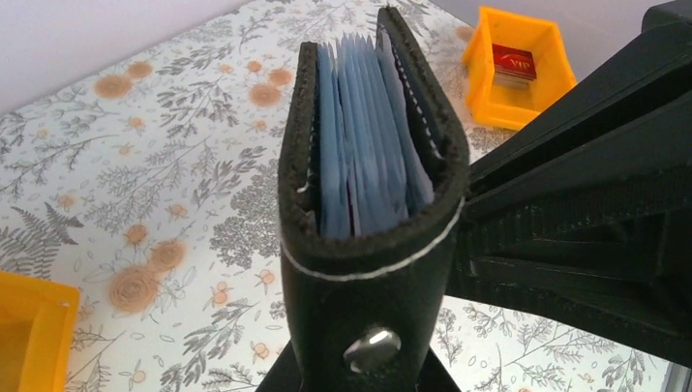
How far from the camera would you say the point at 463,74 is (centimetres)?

62.6 cm.

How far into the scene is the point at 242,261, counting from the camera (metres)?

0.411 m.

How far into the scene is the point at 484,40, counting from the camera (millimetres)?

552 mm.

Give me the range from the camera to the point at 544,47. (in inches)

23.6 in.

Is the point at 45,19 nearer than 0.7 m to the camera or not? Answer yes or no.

Yes.

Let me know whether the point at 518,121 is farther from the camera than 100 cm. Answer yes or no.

No.

